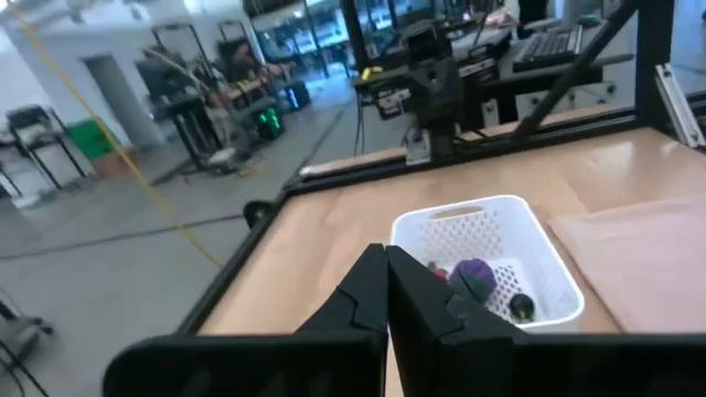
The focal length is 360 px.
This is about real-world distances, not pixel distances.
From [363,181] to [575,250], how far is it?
437mm

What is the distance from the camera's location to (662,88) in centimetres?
55.8

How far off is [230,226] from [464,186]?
2444mm

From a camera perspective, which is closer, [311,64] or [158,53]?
[158,53]

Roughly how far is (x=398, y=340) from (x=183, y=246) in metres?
2.907

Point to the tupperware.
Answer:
(492,265)

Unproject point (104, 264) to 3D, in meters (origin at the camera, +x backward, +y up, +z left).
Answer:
(-2.810, -0.501, 1.999)

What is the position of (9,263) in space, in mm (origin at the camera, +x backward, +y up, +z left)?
(-3469, -608, 3398)

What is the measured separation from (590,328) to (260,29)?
5001 mm

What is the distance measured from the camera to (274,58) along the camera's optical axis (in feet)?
15.279

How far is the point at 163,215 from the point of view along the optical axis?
3.389 meters

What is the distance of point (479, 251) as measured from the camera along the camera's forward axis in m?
0.424

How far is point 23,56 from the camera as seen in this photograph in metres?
4.348

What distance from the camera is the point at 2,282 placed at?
120.46 inches

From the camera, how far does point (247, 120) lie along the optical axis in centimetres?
414.6

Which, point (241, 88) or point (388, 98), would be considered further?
point (241, 88)

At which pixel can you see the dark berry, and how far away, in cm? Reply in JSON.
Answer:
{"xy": [520, 307], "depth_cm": 33.5}

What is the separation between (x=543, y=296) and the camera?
339 millimetres

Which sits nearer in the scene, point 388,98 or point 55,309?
point 388,98
